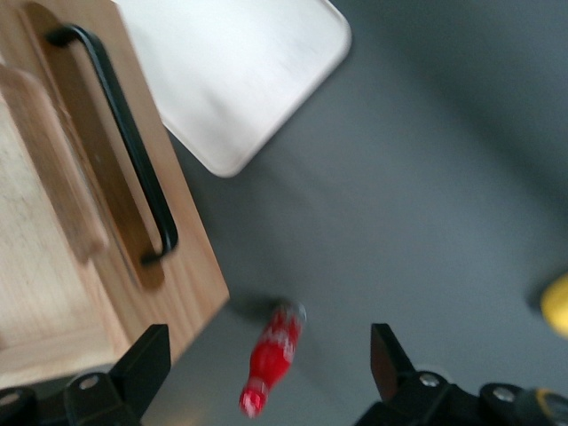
Operator: what is distance of the surface at column 496, row 71 to the camera
Robot: approx. 40.2 centimetres
Operator: Can you tell how far the surface at column 345, row 327 is from the camera?
Robot: approx. 52.9 centimetres
Operator: Roughly how far is the surface at column 338, row 170 from the surface at column 469, row 24 in the actual scene?
Robot: approx. 22.9 centimetres
Operator: Depth reading at the surface at column 203, row 32?
Robot: approx. 46.3 centimetres
Operator: What's the z-distance of the surface at column 77, row 304 from the camera?
Robot: approx. 31.3 centimetres
Operator: Does the surface at column 338, row 170 lie beyond 29 centimetres of the camera?
Robot: yes
Operator: What distance separates the surface at column 469, row 24 from the camera?
Robot: approx. 39.6 centimetres
Operator: I'd like the distance from the camera to the surface at column 540, row 47.
Robot: approx. 38.7 centimetres
